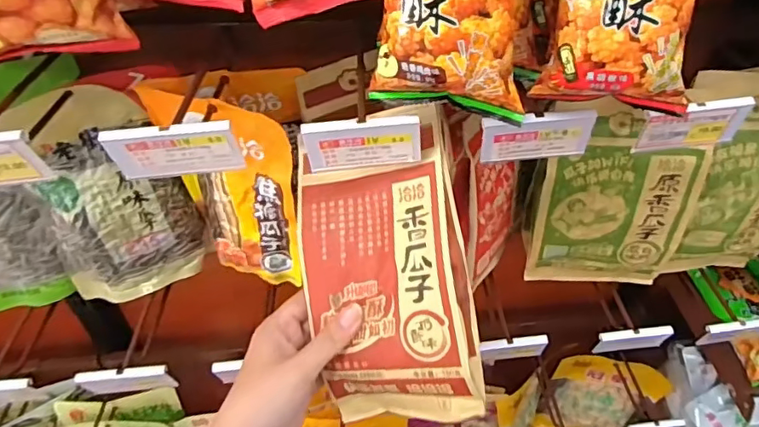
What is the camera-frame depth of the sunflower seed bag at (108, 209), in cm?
53.4
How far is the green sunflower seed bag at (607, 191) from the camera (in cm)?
54.1
